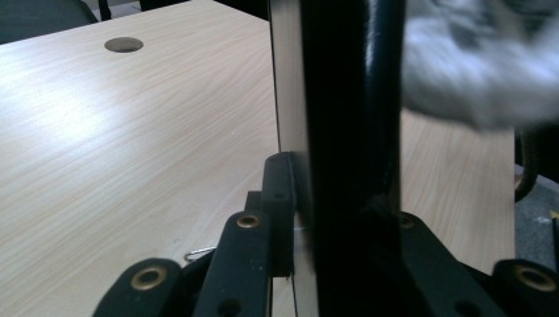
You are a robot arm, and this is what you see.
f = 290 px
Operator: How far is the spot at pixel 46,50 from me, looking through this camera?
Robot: 365 mm
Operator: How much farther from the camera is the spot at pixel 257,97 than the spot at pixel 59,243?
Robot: 163 mm
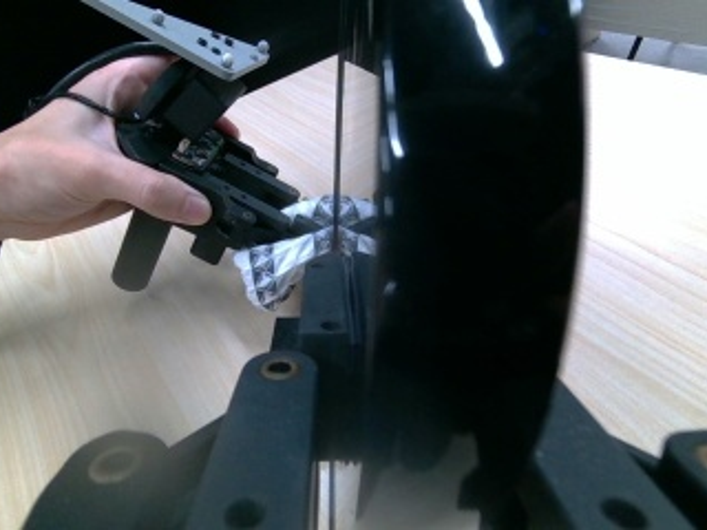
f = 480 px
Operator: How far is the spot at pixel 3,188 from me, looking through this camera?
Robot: 217 mm
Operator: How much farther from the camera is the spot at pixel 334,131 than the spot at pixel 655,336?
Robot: 203 mm
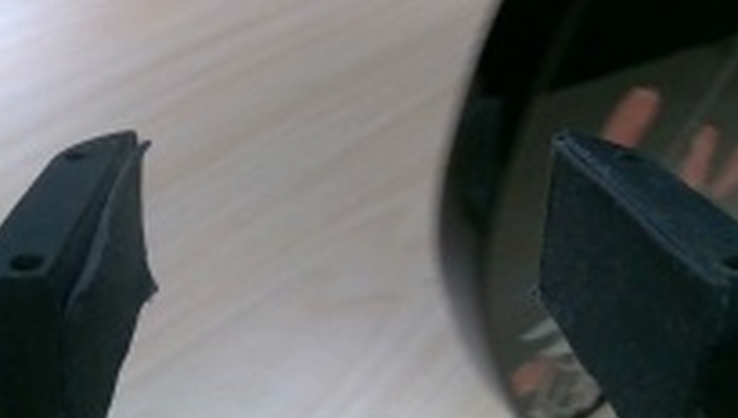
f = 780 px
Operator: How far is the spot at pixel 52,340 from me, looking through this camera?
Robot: 68 mm
